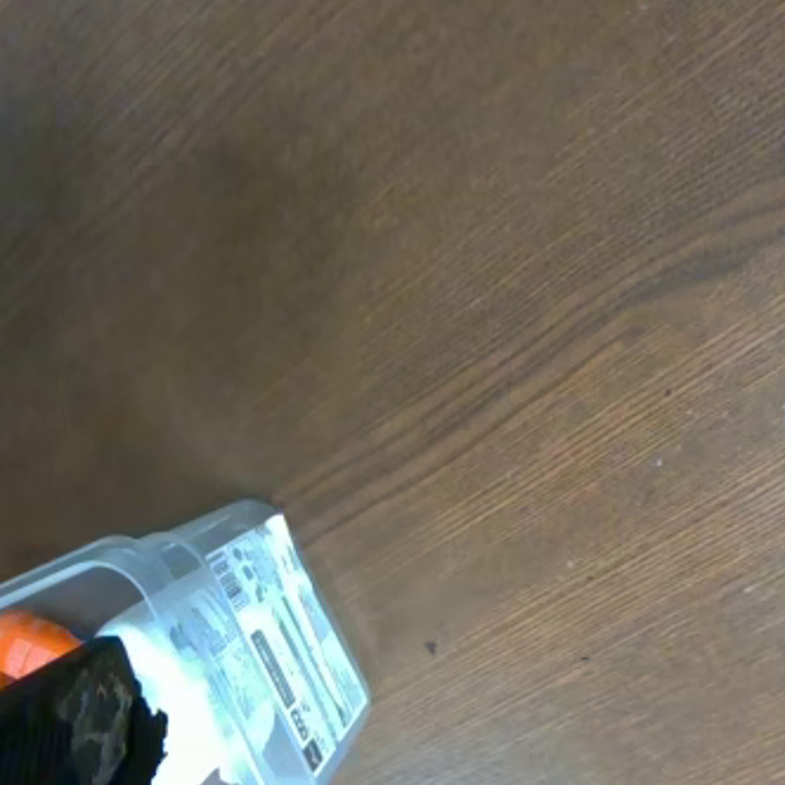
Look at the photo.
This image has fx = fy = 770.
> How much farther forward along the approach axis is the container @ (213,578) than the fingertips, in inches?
5.9 in.
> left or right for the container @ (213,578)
Left.
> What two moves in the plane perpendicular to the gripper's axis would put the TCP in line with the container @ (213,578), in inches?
Left: 4.1 in; down: 4.0 in.
